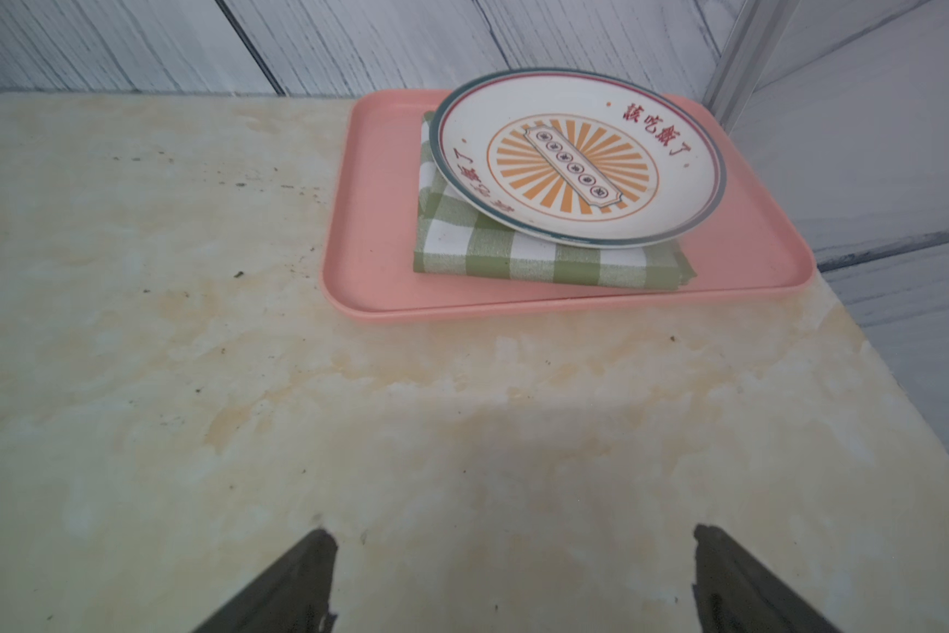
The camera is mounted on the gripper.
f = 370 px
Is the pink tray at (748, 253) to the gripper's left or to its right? right
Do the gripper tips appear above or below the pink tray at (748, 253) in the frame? below
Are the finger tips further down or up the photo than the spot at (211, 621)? up
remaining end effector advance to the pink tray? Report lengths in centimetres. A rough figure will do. 18
